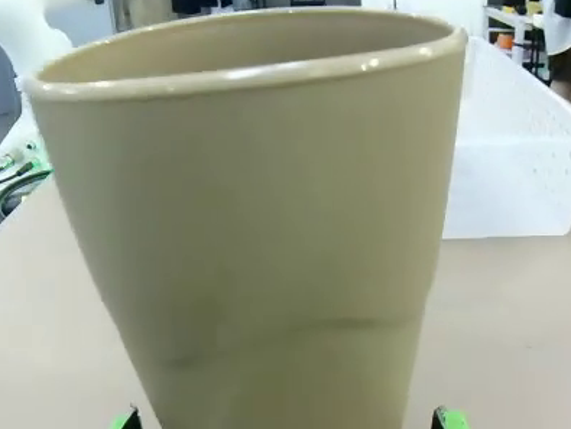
In this image, the depth of the basket at <518, 146> is roughly 277 mm.
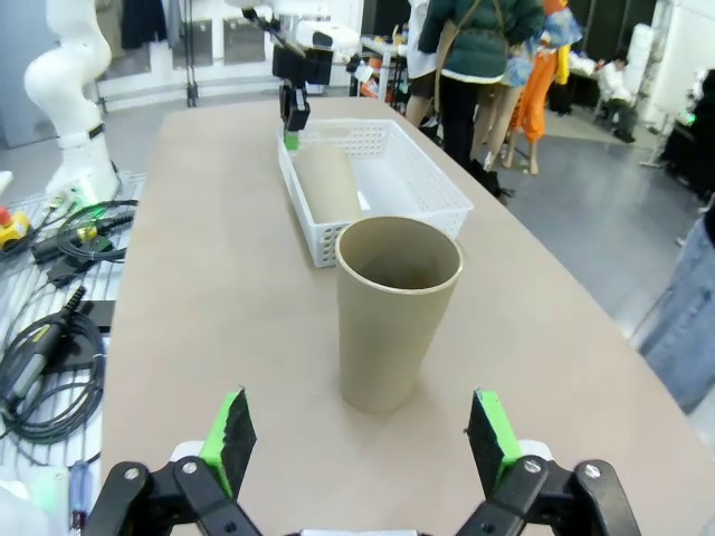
In this image, the depth of the spot at pixel <141, 106> is roughly 3390 mm.
